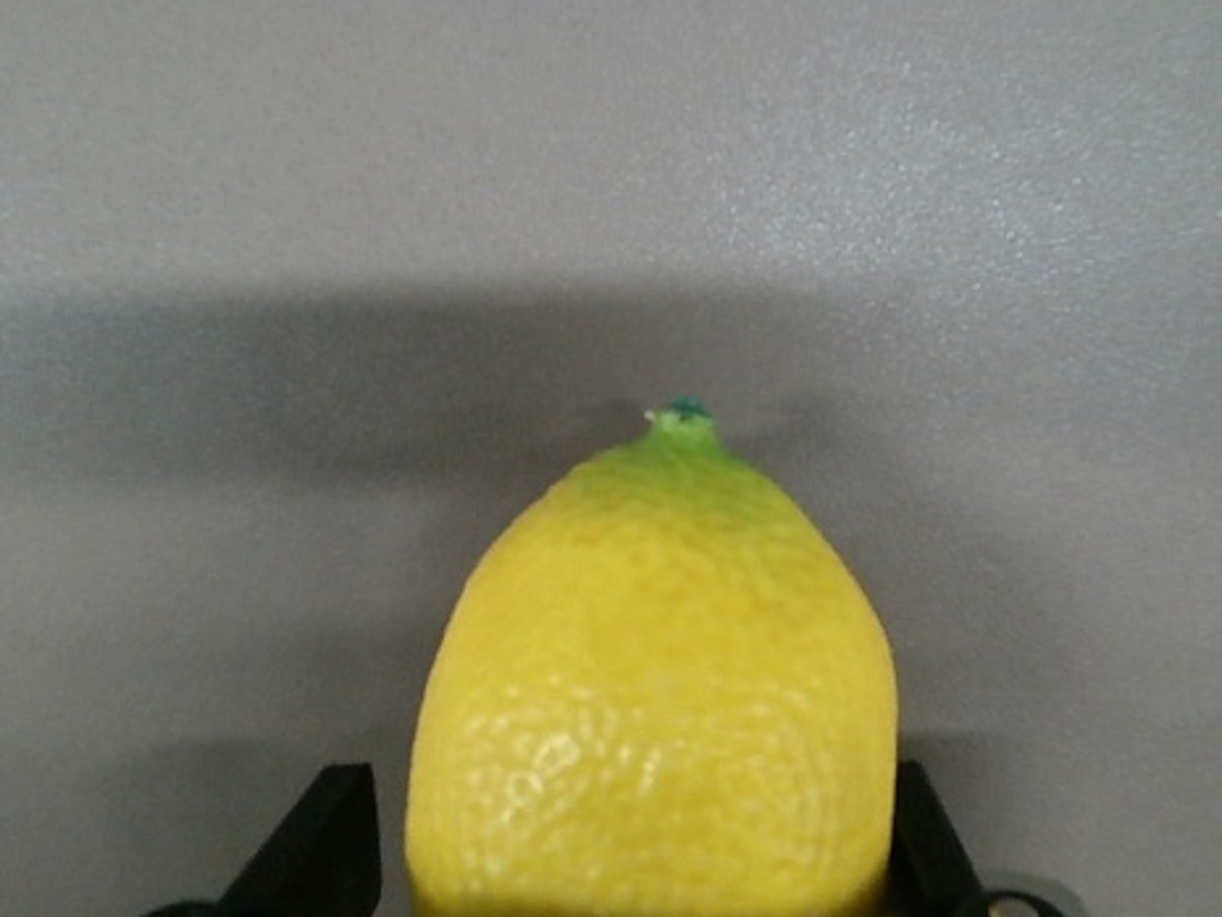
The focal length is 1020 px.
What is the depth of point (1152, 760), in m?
0.16
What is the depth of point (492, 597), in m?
0.12
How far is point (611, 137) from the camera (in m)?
0.15
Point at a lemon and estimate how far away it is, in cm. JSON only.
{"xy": [653, 752], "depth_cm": 10.2}
